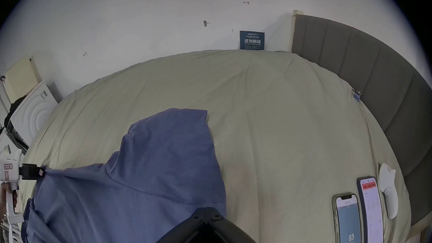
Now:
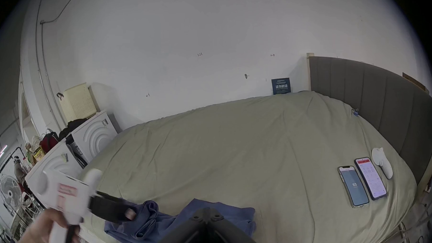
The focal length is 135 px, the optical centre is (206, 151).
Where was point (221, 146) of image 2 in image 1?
[126, 124]
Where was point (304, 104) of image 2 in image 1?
[281, 65]
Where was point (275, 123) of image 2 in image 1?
[228, 84]
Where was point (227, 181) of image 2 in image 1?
[110, 205]
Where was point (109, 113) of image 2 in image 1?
[49, 83]
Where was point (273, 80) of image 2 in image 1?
[242, 32]
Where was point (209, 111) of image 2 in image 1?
[146, 66]
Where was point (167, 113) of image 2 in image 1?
[106, 73]
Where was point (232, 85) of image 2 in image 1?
[186, 34]
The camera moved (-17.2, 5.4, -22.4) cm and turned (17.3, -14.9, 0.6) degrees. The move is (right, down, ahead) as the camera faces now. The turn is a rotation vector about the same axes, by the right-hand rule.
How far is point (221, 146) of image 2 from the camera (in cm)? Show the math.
Same point in image 1: (126, 124)
Lens distortion: too large to triangulate
Depth by eye ≈ 55.3 cm
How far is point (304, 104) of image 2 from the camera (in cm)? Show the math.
Same point in image 1: (281, 65)
Lens distortion: too large to triangulate
Depth by eye ≈ 65.1 cm
